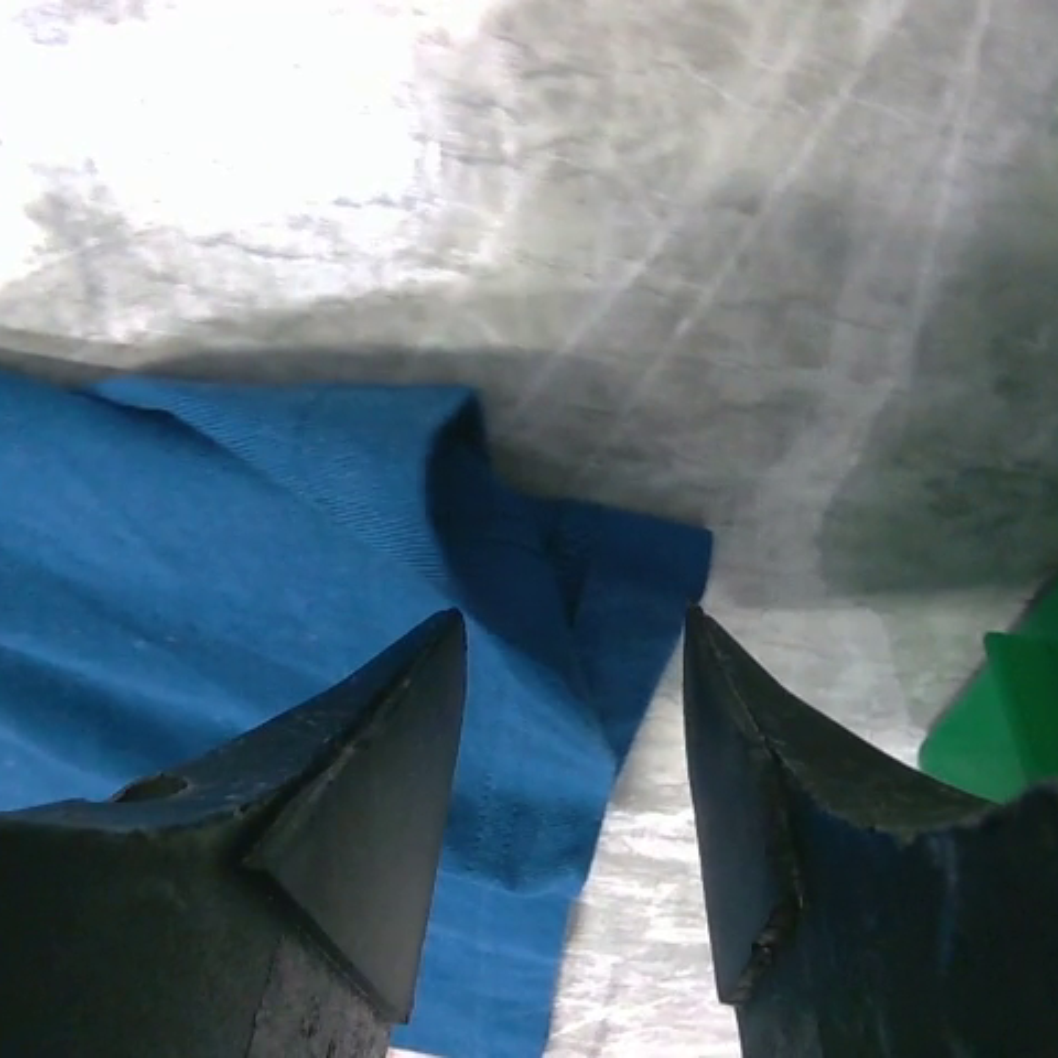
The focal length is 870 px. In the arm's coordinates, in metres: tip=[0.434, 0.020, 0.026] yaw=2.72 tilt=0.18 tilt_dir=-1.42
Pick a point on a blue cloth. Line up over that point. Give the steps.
Blue cloth: pixel (131, 567)
Spot straight below the gripper: (571, 632)
Error right in the image ≈ -0.076 m
Error up in the image ≈ 0.010 m
Image right, in the arm's axes = (cos(yaw), sin(yaw)) = (cos(2.72), sin(2.72)) = (-0.912, 0.409)
Image up, in the arm's axes = (-sin(yaw), cos(yaw)) = (-0.409, -0.912)
Move = error right · image right + error up · image up = -0.076 · (-0.912, 0.409) + 0.010 · (-0.409, -0.912) = (0.065, -0.040) m
New position = tip + move = (0.434, 0.020) + (0.065, -0.040) = (0.499, -0.020) m
Length of the move = √(0.065² + (-0.040)²) = 0.076 m
Lined up before the move (within 0.02 m)? 0.076 ≥ 0.02, so no
